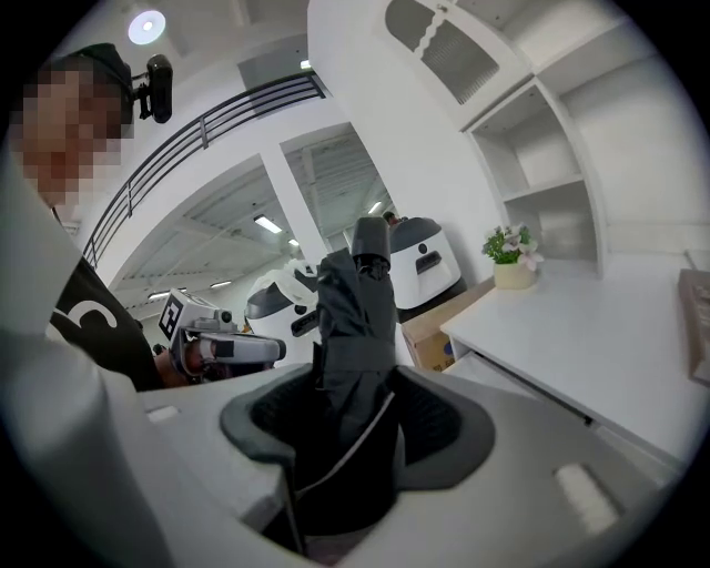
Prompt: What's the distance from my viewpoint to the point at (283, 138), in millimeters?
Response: 1339 mm.

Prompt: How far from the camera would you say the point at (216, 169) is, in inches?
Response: 49.4 in.

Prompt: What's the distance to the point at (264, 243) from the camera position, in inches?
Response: 149.0 in.

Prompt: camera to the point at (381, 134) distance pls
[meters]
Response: 1.145 m.

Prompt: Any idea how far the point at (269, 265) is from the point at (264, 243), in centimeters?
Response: 56.5 cm.

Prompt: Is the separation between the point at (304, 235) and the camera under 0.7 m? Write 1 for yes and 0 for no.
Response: 0

